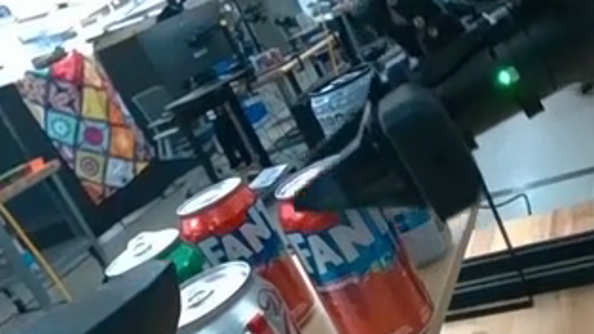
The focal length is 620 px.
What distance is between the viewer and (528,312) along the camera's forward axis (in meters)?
0.59

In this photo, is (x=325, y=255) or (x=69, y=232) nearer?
(x=325, y=255)

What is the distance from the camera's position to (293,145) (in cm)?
501.3

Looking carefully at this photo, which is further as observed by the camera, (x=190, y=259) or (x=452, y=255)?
(x=452, y=255)

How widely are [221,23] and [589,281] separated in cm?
407.3

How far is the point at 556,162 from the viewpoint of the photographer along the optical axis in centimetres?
280.0

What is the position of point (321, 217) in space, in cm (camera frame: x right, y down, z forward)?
(1.5, 2.9, 35.9)

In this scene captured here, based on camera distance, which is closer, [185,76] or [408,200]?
[408,200]

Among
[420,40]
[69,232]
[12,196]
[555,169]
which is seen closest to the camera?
[420,40]

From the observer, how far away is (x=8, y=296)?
405.9 cm

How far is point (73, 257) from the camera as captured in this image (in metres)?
4.38

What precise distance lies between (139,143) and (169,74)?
1577 millimetres

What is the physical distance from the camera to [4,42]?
4.87 metres

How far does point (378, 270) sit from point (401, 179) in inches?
2.90

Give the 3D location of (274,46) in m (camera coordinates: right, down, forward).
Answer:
(-0.174, -0.978, 5.065)

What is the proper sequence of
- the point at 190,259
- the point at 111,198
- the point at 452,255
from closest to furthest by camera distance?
1. the point at 190,259
2. the point at 452,255
3. the point at 111,198

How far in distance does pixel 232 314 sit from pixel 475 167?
0.419 ft

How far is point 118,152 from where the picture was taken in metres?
5.69

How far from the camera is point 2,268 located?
406.7 centimetres

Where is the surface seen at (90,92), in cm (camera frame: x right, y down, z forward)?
(-182.0, -66.1, 562.2)

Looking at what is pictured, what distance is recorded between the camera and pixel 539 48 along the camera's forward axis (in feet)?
1.04

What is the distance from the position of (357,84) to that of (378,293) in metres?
0.15

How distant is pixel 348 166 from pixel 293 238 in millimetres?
71
